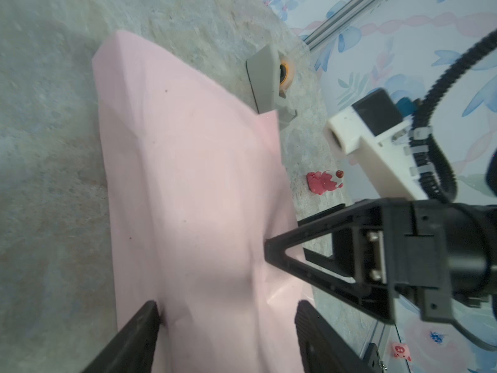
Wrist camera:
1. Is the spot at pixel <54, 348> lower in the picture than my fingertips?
Yes
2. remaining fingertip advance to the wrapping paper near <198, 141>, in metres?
About 0.059 m
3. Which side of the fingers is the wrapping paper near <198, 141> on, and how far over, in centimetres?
Left by 1.9 cm
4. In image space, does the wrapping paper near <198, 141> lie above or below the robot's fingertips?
Above
